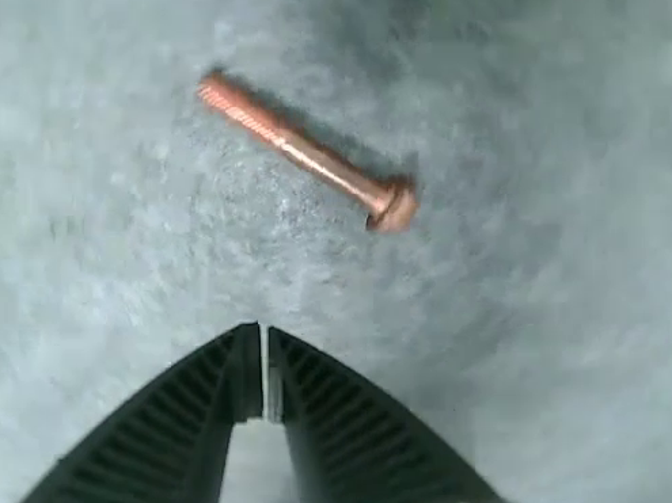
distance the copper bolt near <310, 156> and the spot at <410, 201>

Approx. 1.4 inches.

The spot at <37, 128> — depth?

Approx. 7.2 inches.

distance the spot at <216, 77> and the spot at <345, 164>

Approx. 1.9 inches.

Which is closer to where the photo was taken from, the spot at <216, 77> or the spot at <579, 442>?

The spot at <216, 77>.

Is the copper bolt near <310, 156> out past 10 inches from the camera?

No.

